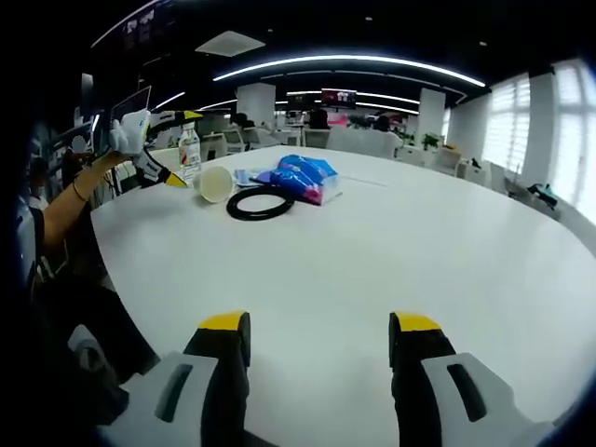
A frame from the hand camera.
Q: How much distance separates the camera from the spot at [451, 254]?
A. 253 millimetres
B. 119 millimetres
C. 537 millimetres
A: A.
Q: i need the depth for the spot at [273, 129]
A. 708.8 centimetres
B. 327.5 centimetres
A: B.
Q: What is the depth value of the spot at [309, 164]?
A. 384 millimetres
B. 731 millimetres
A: A.
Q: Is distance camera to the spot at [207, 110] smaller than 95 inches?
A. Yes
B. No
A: B.
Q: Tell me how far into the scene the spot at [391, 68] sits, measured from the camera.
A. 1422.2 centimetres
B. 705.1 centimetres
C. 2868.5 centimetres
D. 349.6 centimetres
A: D.
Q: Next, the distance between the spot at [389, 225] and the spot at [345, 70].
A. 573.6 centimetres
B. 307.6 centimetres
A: A.
